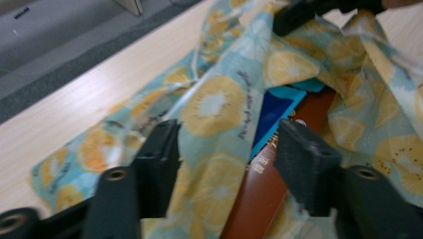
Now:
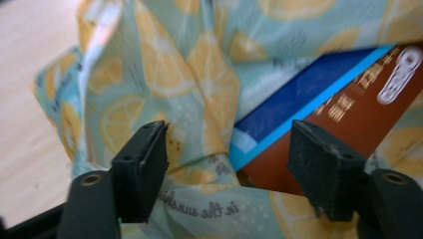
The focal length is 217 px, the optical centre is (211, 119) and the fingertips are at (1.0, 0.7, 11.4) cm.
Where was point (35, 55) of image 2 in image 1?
[33, 154]
